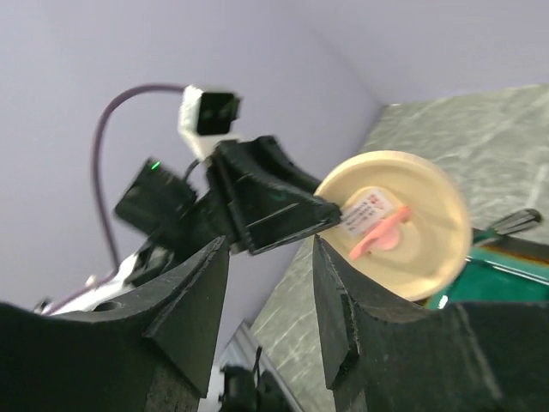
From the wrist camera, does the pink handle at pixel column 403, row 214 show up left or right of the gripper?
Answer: Right.
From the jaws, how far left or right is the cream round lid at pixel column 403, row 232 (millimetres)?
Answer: 92 mm right.
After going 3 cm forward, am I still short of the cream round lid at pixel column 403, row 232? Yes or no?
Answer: Yes.
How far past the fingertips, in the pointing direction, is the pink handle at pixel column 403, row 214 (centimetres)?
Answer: 6.4 cm.
